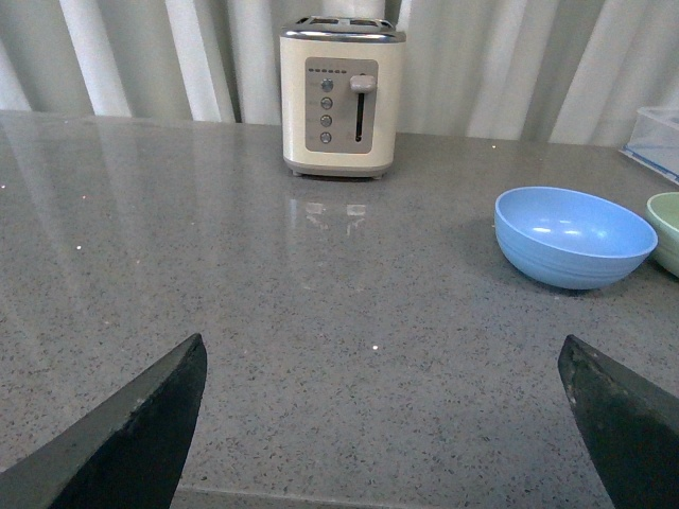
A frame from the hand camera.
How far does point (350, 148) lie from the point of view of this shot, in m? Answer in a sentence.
The distance from the camera to point (350, 148) is 0.540 metres.
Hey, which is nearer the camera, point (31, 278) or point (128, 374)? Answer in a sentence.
Checking point (31, 278) against point (128, 374), the one with less depth is point (128, 374).
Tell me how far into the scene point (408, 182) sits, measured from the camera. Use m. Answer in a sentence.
The camera is separated from point (408, 182) by 0.580 metres.
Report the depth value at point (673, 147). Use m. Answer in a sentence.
The depth of point (673, 147) is 0.644 metres.
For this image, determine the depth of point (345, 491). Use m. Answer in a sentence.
The distance from the camera to point (345, 491) comes out to 0.215 metres.
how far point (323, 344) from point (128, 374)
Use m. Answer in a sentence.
In the real scene, point (323, 344) and point (128, 374) are separated by 0.132 metres, point to point.
